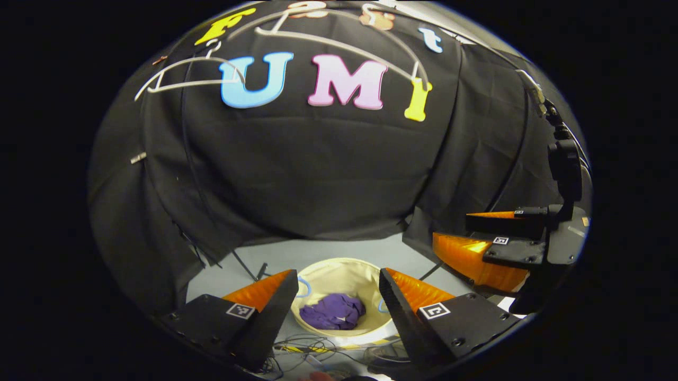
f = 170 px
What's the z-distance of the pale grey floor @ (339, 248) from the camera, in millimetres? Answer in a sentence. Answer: In this image, the depth of the pale grey floor @ (339, 248) is roughly 1098 millimetres.
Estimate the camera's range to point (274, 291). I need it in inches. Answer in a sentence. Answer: Relative to the camera, point (274, 291) sits at a depth of 3.7 inches.
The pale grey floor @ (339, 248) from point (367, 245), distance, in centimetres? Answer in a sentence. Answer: The vector from the pale grey floor @ (339, 248) to point (367, 245) has a length of 20.8 centimetres.
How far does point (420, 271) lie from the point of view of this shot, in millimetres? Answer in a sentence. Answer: The distance from the camera to point (420, 271) is 989 millimetres.
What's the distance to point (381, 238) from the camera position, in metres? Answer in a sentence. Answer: From the lens, point (381, 238) is about 1.203 metres away.
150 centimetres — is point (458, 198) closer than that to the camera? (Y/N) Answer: Y
